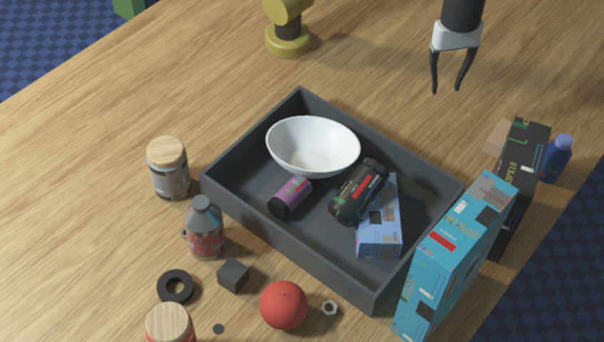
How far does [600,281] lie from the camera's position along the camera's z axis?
2102mm

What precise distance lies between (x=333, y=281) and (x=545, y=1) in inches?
38.99

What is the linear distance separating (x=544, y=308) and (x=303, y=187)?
3.739ft

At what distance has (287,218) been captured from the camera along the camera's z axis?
126.9cm

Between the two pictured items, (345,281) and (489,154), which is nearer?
(345,281)

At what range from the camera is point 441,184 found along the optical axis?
4.183ft

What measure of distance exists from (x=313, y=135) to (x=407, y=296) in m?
0.433

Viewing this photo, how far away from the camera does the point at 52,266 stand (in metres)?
1.196

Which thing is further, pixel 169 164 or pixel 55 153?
pixel 55 153

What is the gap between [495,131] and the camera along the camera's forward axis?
4.497 ft

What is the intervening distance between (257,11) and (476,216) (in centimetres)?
89.5

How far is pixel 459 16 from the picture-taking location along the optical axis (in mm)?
1114

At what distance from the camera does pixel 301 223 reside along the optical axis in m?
1.263

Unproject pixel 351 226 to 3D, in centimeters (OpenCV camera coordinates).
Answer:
(8.9, 9.9, 119.7)

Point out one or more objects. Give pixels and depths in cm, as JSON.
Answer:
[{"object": "jar", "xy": [169, 167], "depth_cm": 120.6}]

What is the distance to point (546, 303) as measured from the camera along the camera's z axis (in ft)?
6.723

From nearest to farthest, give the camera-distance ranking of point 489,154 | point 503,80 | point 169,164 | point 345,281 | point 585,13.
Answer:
point 345,281 → point 169,164 → point 489,154 → point 503,80 → point 585,13

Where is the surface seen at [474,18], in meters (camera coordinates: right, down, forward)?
(0.290, -0.257, 1.118)
